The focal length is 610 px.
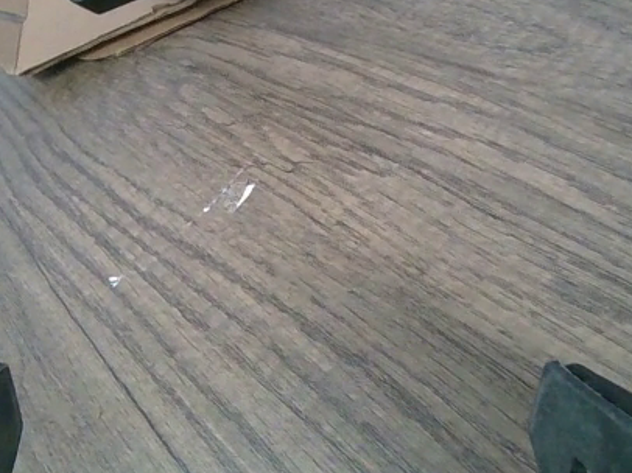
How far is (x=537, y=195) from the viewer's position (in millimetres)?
199

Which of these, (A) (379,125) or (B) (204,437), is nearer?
(B) (204,437)

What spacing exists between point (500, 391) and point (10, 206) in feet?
0.798

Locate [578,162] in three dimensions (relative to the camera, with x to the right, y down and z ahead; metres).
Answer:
(0.084, -0.024, 0.200)

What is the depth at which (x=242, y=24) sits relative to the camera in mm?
303

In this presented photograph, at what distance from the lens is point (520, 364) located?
0.176m

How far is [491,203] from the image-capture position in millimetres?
203

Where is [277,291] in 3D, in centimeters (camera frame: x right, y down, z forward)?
(-1.4, 1.9, 21.4)

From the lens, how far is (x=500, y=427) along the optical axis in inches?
6.67

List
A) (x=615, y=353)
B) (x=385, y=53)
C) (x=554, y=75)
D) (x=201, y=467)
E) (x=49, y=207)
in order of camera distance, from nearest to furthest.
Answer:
(x=615, y=353), (x=201, y=467), (x=554, y=75), (x=385, y=53), (x=49, y=207)

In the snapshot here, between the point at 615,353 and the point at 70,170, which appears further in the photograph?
the point at 70,170

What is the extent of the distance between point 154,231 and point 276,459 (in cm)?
10.9

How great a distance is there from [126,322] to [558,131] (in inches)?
6.67

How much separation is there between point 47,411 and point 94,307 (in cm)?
4.2

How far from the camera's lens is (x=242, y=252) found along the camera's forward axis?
0.748 feet

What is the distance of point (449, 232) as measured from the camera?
0.666ft

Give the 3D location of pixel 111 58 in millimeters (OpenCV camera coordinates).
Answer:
(-117, -101, 331)

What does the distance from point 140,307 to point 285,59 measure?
0.129 metres

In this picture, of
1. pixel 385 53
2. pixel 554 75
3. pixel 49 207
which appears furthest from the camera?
pixel 49 207

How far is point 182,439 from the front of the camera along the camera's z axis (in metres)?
0.199

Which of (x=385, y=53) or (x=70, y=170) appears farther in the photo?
(x=70, y=170)

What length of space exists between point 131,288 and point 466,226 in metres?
0.129

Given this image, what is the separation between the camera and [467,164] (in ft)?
0.701
